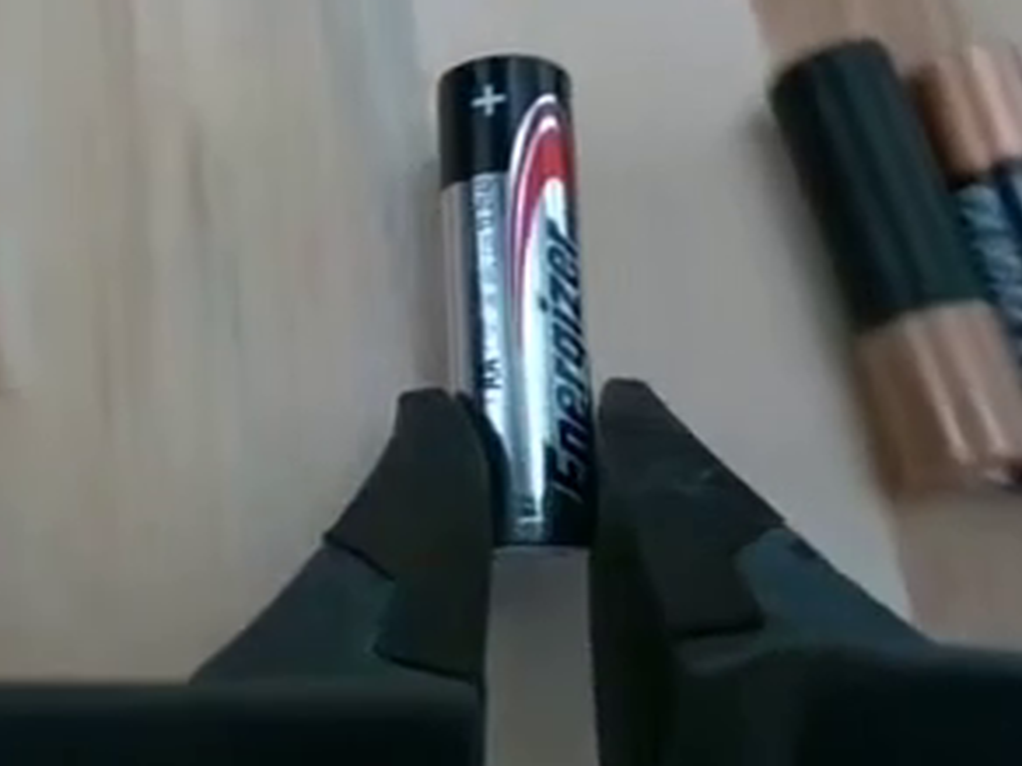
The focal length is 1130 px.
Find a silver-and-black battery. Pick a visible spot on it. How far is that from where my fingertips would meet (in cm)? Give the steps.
Where the fingertips would meet: at (484, 451), depth ≈ 10.9 cm
Silver-and-black battery: at (516, 288), depth ≈ 10.7 cm
Forward = object depth − fingertip depth = 10.7 − 10.9 = -0.2 cm
Right of the fingertips ≈ 0.3 cm
Down from the fingertips ≈ -1.6 cm
Total distance = √(forward² + right² + down²) = √((-0.2)² + 0.3² + (-1.6)²) = 1.6 cm
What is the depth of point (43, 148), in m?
0.124
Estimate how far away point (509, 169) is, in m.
0.112
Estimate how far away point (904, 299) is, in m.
0.115
